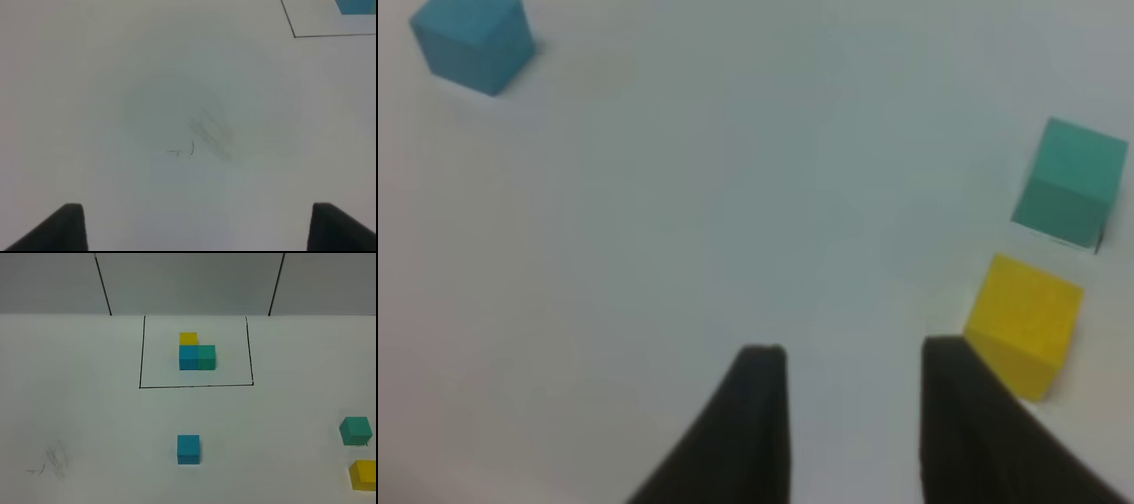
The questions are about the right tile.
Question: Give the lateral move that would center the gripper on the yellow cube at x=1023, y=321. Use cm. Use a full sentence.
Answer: The side offset from the fingertips to the yellow cube at x=1023, y=321 works out to 9.0 cm right.

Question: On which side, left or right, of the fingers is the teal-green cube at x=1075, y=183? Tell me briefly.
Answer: The teal-green cube at x=1075, y=183 lies to the gripper's right.

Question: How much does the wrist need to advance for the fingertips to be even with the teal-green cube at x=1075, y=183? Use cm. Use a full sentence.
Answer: The axial distance from the jaws to the teal-green cube at x=1075, y=183 is 26.9 cm.

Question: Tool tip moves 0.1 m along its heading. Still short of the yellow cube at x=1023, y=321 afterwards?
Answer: yep

